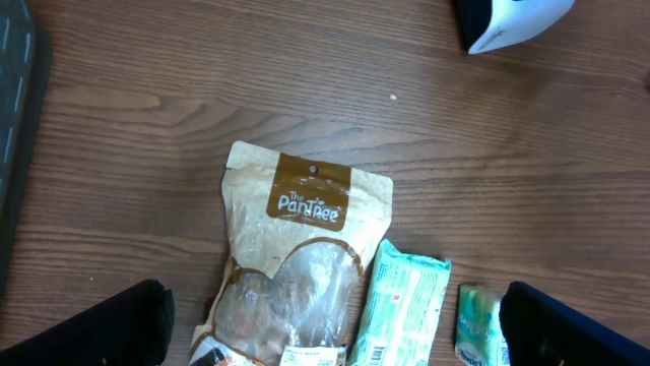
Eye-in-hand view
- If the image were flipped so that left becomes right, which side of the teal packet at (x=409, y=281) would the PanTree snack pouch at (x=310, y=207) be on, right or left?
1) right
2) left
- 1
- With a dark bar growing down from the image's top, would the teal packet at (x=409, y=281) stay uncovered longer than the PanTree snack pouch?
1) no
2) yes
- 2
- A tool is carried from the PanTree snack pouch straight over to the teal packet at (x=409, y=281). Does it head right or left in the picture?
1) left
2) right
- 2
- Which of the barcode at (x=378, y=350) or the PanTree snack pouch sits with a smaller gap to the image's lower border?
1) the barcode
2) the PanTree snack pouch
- 1
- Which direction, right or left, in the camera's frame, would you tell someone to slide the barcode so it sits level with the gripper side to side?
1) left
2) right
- 1
